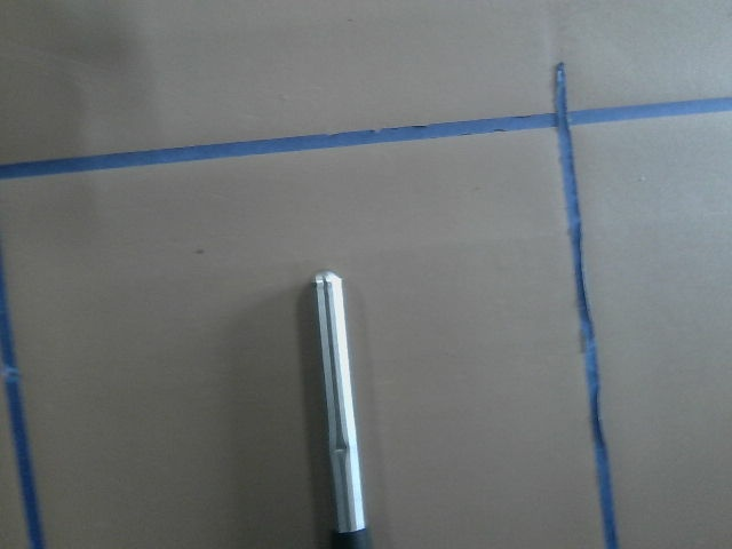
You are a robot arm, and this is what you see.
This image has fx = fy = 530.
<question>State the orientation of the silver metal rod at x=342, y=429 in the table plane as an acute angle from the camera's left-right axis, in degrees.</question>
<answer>84°.</answer>
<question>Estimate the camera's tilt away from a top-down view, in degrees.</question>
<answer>3°.</answer>
